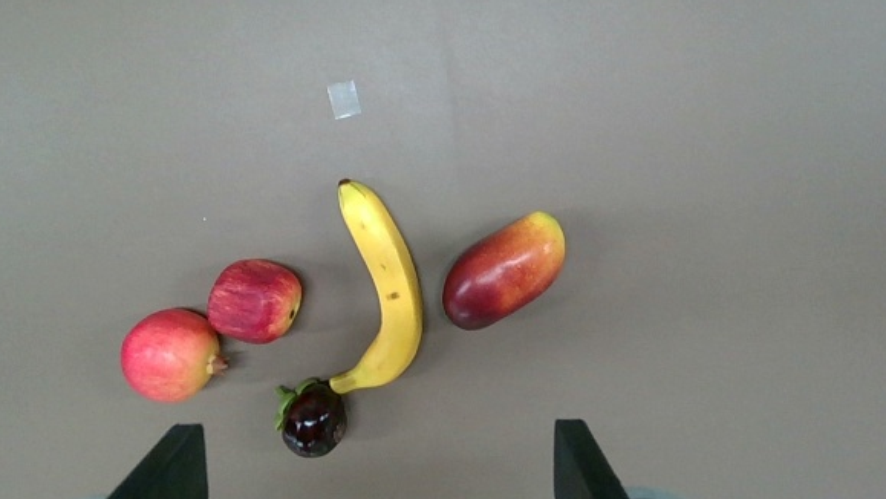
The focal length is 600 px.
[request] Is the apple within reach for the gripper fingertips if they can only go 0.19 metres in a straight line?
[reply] No
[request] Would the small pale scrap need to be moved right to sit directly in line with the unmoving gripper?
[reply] Yes
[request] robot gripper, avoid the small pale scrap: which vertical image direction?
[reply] Down
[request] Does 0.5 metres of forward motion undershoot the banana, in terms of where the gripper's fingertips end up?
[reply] No
